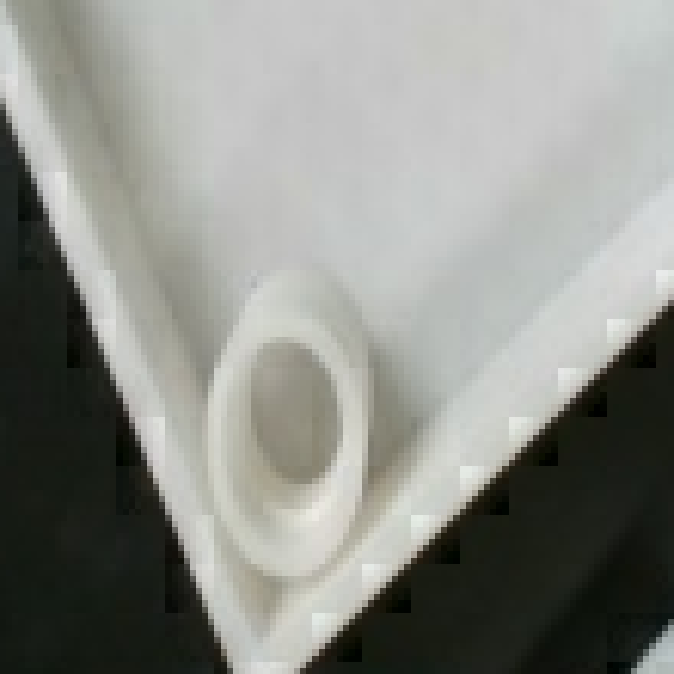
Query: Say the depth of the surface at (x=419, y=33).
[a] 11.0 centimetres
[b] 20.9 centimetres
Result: b
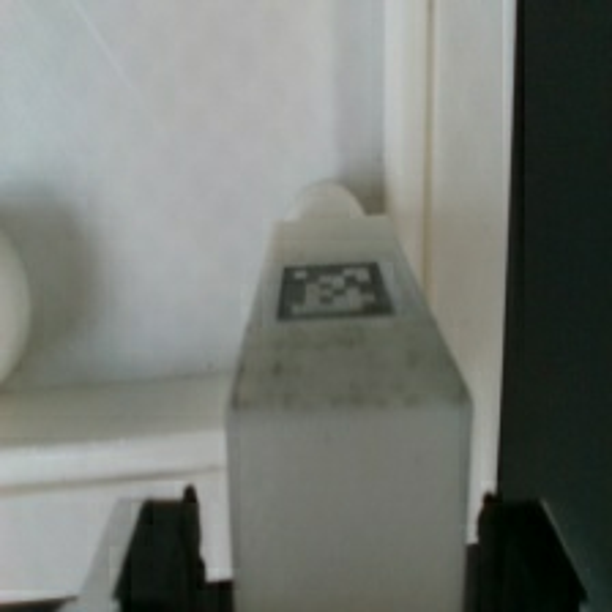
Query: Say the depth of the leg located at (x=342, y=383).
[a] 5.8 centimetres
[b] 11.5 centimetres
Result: a
